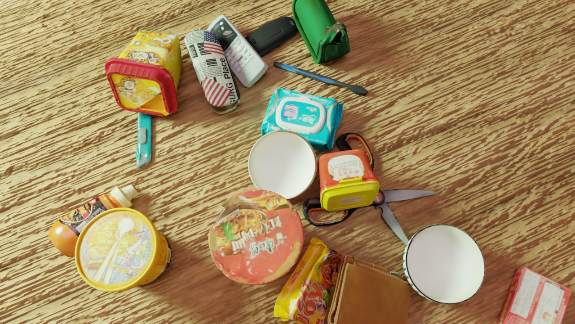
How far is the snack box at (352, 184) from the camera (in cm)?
65.8
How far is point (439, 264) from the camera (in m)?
0.60
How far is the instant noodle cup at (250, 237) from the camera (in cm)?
63.7
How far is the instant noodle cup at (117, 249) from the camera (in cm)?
63.7
